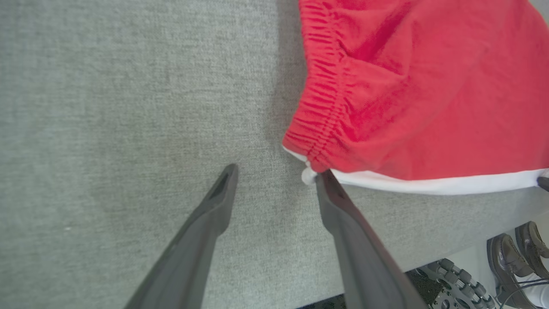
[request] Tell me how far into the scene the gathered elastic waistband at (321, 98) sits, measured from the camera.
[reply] 3.3 in from the camera.
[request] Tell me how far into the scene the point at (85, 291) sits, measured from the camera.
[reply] 3.2 in from the camera.
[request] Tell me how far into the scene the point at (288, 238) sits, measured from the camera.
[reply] 4.1 in from the camera.
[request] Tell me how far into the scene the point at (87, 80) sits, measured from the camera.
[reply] 3.0 in from the camera.
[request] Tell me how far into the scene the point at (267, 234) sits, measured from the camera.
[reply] 3.9 in from the camera.
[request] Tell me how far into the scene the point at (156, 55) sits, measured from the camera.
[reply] 3.3 in from the camera.
